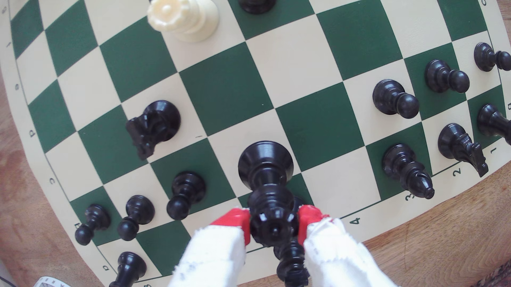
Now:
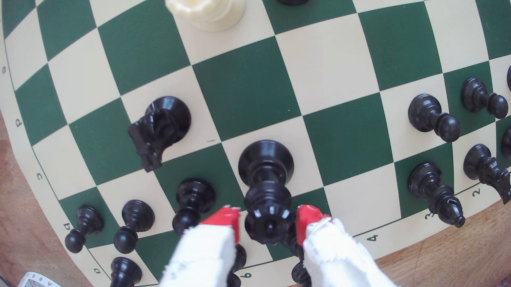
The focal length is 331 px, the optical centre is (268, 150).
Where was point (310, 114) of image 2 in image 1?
[282, 107]
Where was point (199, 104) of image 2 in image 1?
[187, 105]
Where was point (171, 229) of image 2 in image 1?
[170, 220]
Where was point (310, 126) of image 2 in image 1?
[282, 117]
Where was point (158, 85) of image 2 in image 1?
[151, 91]
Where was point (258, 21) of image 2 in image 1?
[230, 30]
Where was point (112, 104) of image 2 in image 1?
[114, 111]
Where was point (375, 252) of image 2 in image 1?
[360, 236]
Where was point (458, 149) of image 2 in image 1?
[430, 129]
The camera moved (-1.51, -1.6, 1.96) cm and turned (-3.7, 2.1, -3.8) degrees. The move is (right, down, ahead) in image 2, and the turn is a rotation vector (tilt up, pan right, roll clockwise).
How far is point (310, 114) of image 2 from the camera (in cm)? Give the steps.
Same point in image 1: (282, 107)
Lens distortion: small
Corrected for the turn = (282, 107) rotated by (3.7, -2.1, 3.8) degrees = (274, 86)
Disparity in x = 274 − 310 = -36 px
Pixels from centre = 274 − 268 = 6 px
Depth = (focal length × move right − pixels from centre × move ahead) ÷ disparity = (331 × (-1.51) − 6 × 1.96) ÷ (-36) = (-499.81 − 11.76) ÷ (-36) = -511.57 ÷ (-36) = 14.2 cm
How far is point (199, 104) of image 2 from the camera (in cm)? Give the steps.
Same point in image 1: (187, 105)
Lens distortion: small
Corrected for the turn = (187, 105) rotated by (3.7, -2.1, 3.8) degrees = (177, 77)
Disparity in y = 77 − 104 = -27 px
Pixels from centre = 77 − 150 = -73 px
Depth = (focal length × move down − pixels from centre × move ahead) ÷ disparity = (331 × (-1.6) − (-73) × 1.96) ÷ (-27) = (-529.6 − (-143.08)) ÷ (-27) = -386.52 ÷ (-27) = 14.3 cm
